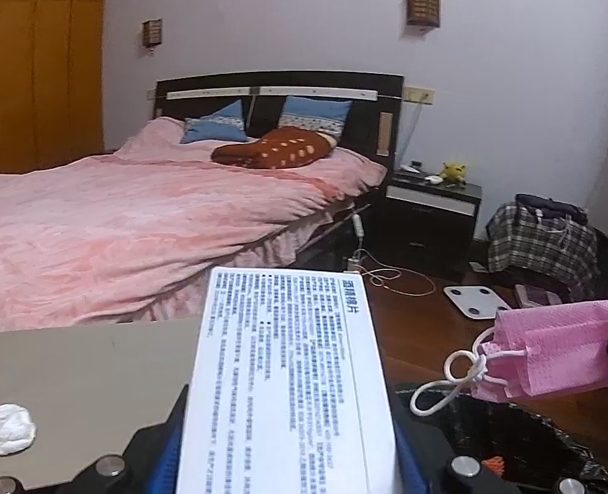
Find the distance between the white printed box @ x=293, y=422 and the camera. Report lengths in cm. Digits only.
8.8

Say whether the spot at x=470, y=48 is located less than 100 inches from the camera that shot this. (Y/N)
Y

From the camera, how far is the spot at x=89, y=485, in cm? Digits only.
5.8

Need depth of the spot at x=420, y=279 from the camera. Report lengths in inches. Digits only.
74.1

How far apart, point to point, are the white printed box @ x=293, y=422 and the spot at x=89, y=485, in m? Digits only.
0.052

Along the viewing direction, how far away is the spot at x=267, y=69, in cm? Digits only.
241.7

